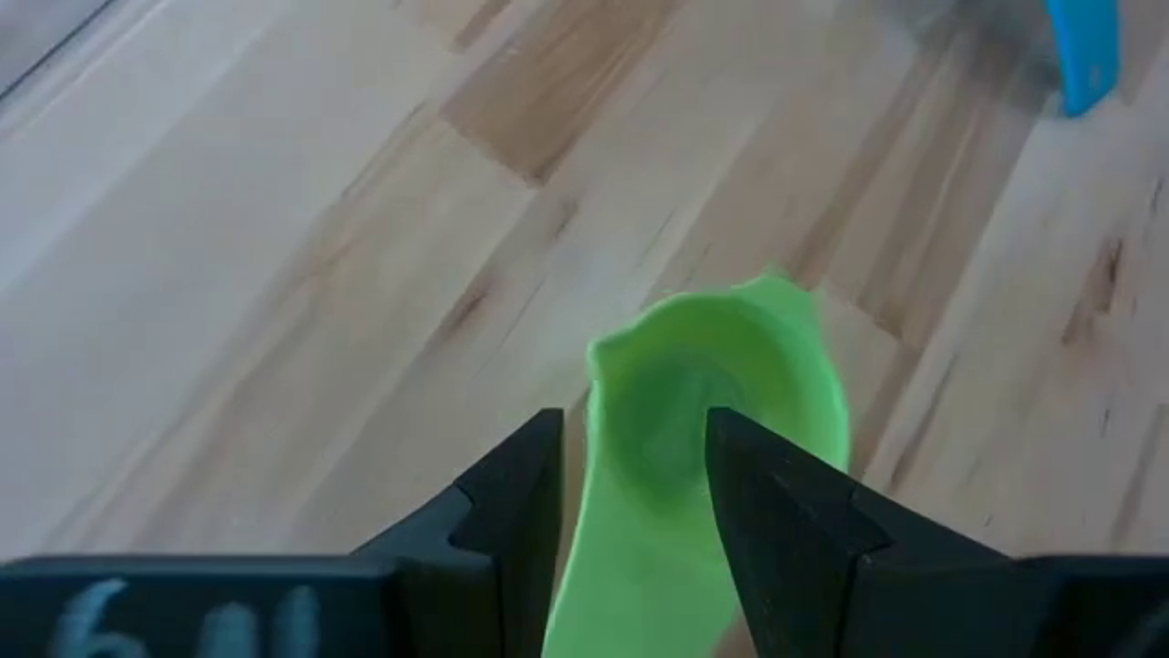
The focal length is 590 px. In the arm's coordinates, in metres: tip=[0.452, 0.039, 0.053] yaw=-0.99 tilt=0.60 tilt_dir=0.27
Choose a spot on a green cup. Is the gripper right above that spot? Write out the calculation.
Green cup: pixel (720, 348)
Where the gripper would land: (582, 447)
Offset right in the picture ≈ 0.036 m
Offset up in the picture ≈ 0.027 m
Picture right, in the arm's axes = (cos(yaw), sin(yaw)) = (cos(-0.99), sin(-0.99)) = (0.549, -0.836)
Picture up, in the arm's axes = (-sin(yaw), cos(yaw)) = (0.836, 0.549)
Move = offset right * picture right + offset up * picture up = 0.036 * (0.549, -0.836) + 0.027 * (0.836, 0.549) = (0.042, -0.015) m
Goal = tip + move = (0.452, 0.039) + (0.042, -0.015) = (0.494, 0.024) m
Length of the move = sqrt(0.042^2 + (-0.015)^2) = 0.045 m
Lined up (within 0.02 m)? 0.045 >= 0.02, so no
